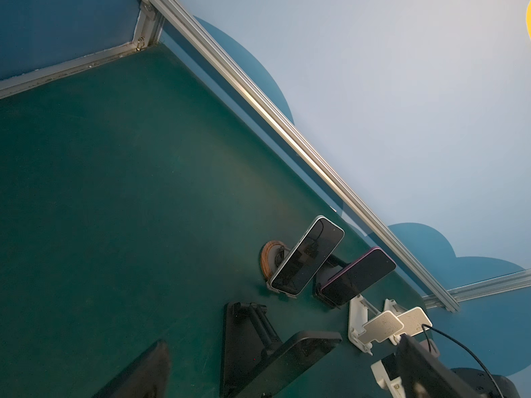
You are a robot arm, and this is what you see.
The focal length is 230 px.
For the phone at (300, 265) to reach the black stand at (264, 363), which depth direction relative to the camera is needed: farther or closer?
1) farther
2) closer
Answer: 2)
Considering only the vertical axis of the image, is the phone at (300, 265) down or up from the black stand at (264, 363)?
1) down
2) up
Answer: 2)
